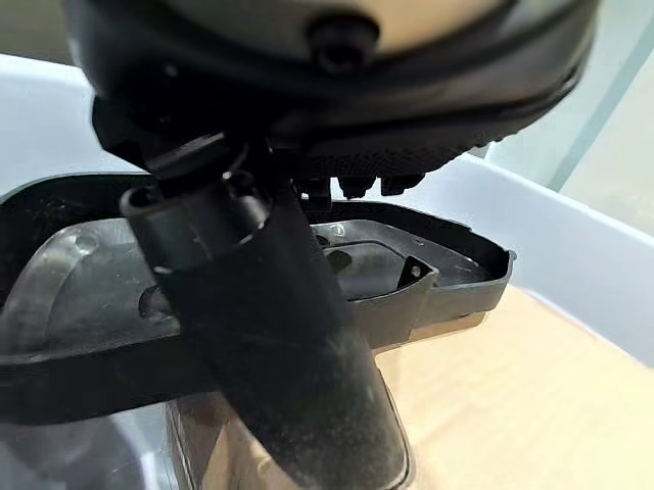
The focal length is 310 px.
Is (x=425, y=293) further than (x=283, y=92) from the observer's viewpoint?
Yes

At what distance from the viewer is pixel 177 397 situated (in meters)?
0.081

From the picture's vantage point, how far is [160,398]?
0.260 ft

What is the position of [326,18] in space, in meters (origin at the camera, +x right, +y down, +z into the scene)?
(0.000, -0.032, 0.043)

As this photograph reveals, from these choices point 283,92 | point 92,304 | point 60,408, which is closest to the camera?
point 283,92

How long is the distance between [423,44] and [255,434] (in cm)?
8.1

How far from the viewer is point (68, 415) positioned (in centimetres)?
7.4

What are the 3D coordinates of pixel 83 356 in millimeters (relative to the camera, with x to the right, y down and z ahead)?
(-55, 24, 70)

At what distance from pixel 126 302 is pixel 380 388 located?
0.089 metres

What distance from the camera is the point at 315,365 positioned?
6.3cm

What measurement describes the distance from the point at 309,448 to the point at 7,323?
0.332 ft

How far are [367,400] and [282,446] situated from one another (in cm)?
2.2

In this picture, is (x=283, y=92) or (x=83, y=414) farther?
(x=83, y=414)

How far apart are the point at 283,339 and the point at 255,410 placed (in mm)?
20

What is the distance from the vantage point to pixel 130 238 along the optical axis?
136 mm

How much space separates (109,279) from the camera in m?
0.117

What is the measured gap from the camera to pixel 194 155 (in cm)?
5.7

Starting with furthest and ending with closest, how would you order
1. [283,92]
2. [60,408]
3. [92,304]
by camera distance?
[92,304] > [60,408] > [283,92]

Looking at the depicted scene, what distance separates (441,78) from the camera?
4.8cm

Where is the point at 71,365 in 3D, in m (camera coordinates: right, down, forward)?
(-0.058, 0.026, 0.069)

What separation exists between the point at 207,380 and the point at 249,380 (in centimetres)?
2.4

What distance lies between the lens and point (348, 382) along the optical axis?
6.8 centimetres

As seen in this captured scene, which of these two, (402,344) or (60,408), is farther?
(402,344)
